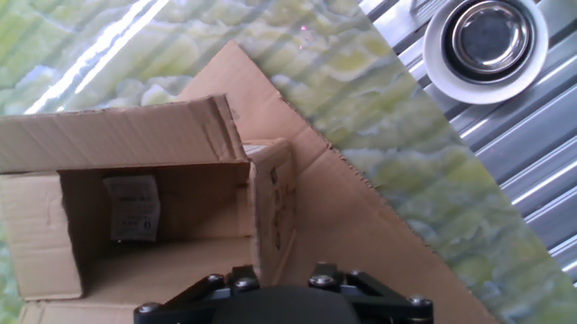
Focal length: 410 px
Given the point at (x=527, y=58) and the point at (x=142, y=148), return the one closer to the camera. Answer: point at (x=142, y=148)
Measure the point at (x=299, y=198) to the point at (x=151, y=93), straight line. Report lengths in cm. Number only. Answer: 20
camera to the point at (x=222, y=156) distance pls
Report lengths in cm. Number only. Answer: 25
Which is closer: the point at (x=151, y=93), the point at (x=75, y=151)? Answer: point at (x=75, y=151)
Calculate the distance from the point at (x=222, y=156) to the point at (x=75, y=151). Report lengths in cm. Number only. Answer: 10
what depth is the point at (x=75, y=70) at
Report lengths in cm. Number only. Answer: 46
